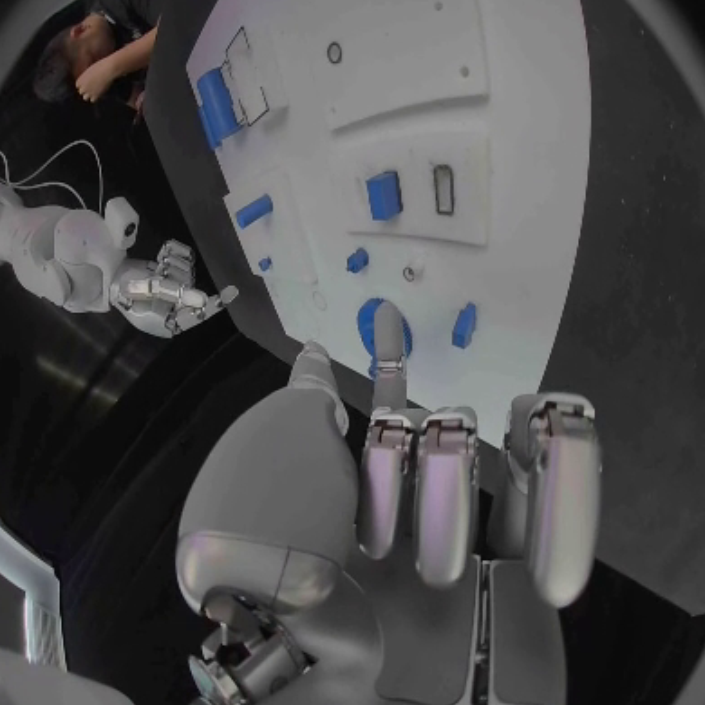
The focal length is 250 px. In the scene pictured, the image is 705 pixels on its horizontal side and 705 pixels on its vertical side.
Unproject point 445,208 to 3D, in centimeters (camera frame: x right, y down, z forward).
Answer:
(5.5, -7.0, 13.1)

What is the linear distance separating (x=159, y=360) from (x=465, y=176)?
1.33m

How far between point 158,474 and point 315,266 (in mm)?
937

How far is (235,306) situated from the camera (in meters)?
0.59

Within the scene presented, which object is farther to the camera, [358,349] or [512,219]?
[358,349]

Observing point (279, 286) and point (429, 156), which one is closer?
point (429, 156)

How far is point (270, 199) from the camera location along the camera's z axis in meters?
0.22

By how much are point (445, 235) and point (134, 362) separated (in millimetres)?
1307

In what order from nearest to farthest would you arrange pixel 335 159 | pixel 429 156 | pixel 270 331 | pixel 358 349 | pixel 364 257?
1. pixel 429 156
2. pixel 335 159
3. pixel 364 257
4. pixel 358 349
5. pixel 270 331

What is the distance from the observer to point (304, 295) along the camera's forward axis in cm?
31.2

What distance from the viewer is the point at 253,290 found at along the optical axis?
0.44m

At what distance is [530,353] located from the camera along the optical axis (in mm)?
144

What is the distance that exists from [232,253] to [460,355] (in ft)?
1.40

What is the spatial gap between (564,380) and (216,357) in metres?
1.31

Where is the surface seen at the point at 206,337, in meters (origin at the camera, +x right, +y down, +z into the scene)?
(-0.743, -0.078, 1.106)

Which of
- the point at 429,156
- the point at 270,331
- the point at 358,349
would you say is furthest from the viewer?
the point at 270,331

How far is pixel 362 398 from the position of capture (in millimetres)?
372

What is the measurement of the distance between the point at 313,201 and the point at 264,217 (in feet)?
0.24

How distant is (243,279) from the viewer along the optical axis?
17.88 inches

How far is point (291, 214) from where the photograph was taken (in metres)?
0.23

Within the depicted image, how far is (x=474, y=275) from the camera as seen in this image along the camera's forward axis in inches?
5.86

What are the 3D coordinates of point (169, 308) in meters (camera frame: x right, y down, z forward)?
(-0.241, -0.053, 0.264)
